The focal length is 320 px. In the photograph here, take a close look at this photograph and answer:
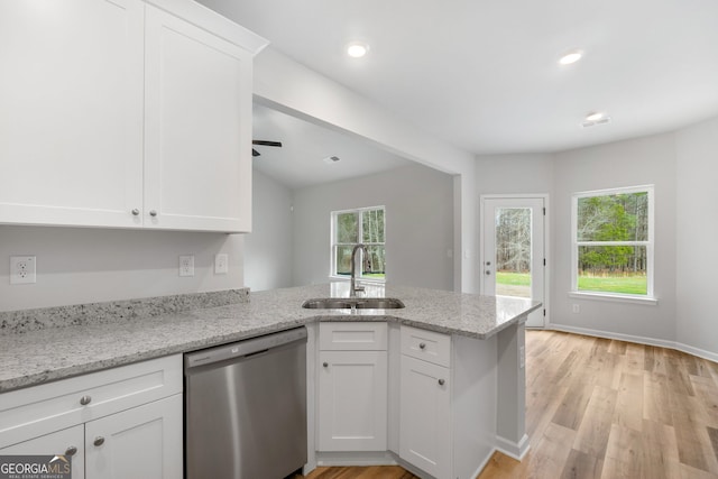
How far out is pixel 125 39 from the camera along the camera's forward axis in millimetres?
1375

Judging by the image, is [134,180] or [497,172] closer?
[134,180]

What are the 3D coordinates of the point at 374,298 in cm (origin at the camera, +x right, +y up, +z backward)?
(11, -42, -225)

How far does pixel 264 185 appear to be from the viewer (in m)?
6.83

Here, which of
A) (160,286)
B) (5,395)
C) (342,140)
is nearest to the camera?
(5,395)

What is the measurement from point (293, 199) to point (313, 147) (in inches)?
90.3

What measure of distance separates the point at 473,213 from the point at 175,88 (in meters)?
4.24

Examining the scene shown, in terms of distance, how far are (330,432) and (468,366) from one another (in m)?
0.85

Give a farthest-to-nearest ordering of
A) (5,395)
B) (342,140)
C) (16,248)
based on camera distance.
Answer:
(342,140) > (16,248) > (5,395)

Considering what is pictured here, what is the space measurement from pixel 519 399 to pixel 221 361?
1.68 m

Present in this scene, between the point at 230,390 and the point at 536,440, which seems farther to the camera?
the point at 536,440

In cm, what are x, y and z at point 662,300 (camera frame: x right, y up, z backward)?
(377, -75, -396)

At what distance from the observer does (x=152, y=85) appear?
146 cm

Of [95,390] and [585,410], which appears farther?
[585,410]

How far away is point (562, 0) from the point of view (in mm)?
1842

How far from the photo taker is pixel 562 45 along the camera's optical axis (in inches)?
88.4

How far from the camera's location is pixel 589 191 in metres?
4.43

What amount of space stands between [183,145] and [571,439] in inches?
115

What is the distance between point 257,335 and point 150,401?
0.45 metres

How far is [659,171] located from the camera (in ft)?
13.0

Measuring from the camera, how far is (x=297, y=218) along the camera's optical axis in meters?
7.26

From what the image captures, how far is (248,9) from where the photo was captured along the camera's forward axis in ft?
6.36

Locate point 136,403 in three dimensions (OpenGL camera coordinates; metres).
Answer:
(-0.80, -0.59, -1.14)
